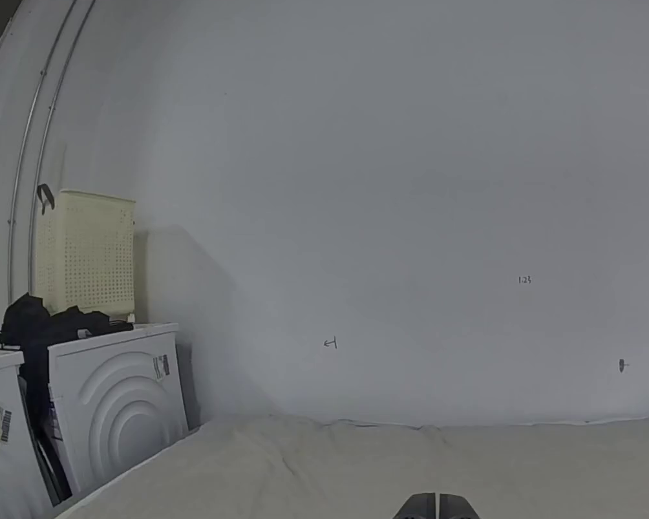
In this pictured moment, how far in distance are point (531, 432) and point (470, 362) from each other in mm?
298

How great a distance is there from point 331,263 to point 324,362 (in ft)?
1.115

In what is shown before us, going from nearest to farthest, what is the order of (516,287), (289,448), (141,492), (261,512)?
(261,512) < (141,492) < (289,448) < (516,287)

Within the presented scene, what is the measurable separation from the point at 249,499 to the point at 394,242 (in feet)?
2.822

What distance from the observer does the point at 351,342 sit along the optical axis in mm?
1212

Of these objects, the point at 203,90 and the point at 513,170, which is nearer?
the point at 513,170

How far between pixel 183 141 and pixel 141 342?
881mm

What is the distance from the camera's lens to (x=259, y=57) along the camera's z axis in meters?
1.478

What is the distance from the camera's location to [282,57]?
56.47 inches

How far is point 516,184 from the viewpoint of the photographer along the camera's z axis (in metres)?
1.057

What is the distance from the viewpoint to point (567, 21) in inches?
40.50

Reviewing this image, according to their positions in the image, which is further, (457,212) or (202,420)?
(202,420)

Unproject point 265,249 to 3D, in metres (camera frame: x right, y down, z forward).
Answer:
(-0.215, -0.041, 1.366)

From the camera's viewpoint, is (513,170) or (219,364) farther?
(219,364)

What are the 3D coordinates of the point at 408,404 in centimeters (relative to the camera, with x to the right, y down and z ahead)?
(26.4, 47.3, 111.7)

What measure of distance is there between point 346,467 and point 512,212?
0.898m

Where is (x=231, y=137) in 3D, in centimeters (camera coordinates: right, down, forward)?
(-40.1, -50.0, 148.0)

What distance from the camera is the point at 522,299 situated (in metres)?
1.016

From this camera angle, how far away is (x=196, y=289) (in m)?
1.480

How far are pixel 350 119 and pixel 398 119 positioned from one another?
0.172 m

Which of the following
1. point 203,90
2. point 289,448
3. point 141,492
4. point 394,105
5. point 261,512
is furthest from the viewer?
point 203,90

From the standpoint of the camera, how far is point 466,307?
1.080 metres

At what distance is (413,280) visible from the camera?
3.783 feet
